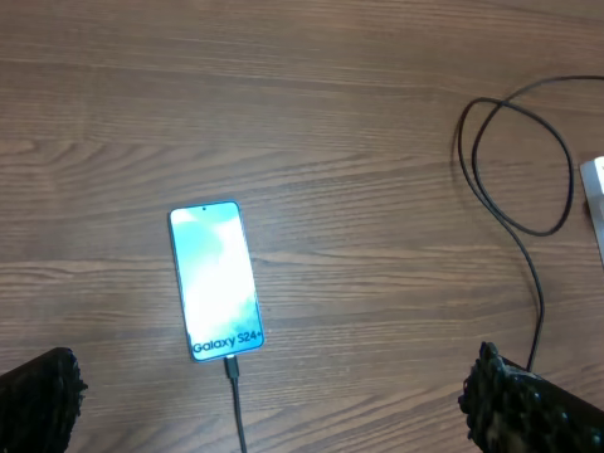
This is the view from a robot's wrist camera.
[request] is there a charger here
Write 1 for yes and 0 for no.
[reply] 1
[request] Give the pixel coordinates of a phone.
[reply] <213, 279>
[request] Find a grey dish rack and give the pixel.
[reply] I can't spot any grey dish rack.
